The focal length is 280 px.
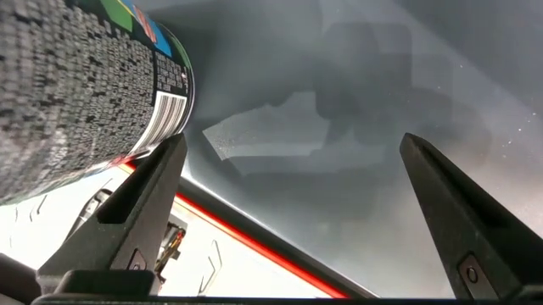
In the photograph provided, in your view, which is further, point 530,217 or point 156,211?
point 530,217

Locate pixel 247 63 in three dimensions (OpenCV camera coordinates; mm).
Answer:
(-13, -46, 146)

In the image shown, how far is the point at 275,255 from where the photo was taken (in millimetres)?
152

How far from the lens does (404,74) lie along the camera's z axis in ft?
0.513

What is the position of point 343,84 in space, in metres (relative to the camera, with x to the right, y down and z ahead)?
(0.038, -0.037, 0.152)

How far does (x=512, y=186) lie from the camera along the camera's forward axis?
0.166m

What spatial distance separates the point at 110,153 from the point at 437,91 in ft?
0.541

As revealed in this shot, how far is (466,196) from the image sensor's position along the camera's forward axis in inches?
3.51

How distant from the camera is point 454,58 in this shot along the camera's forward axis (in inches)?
6.28

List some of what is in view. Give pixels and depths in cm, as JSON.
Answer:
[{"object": "can", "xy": [85, 85], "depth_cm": 6.9}]

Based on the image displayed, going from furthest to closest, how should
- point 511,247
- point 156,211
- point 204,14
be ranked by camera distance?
1. point 204,14
2. point 156,211
3. point 511,247

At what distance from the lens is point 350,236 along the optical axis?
15.6cm

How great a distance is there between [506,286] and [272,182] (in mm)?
101

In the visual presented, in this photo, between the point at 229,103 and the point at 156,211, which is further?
the point at 229,103

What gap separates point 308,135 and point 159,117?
0.252 ft

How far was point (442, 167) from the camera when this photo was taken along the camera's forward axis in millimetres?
102

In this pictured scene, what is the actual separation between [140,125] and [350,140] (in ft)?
0.346

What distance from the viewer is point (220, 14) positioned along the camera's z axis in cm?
14.4
